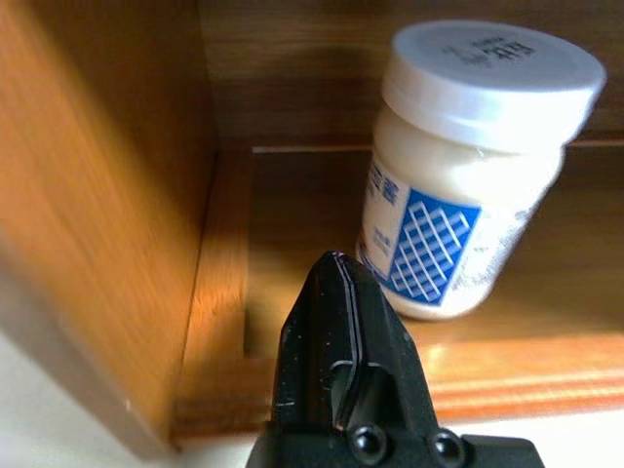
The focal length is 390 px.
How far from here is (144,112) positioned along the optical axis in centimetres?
9.9

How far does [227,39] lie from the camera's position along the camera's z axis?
193 mm

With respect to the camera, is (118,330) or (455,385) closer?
(118,330)

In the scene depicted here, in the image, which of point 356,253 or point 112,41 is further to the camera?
point 356,253

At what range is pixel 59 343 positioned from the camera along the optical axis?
6.5 centimetres

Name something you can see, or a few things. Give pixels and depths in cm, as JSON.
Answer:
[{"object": "shelved bottle", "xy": [468, 175], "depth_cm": 10.4}]

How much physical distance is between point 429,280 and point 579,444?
0.070 m

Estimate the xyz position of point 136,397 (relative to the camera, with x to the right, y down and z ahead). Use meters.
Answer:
(-0.041, 0.038, 0.088)

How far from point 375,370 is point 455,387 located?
2.46 inches

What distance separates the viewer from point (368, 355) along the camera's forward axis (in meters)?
0.069

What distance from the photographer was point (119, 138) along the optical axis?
0.084 metres

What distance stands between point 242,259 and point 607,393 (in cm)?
13.1

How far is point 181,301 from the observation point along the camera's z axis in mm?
124

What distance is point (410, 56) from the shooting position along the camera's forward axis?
10.2cm

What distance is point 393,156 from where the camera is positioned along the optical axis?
11.4 cm

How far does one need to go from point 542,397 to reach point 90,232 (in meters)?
0.132

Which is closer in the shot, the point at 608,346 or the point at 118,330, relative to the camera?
the point at 118,330

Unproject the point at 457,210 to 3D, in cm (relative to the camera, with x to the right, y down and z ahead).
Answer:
(4.2, -0.7, 11.1)
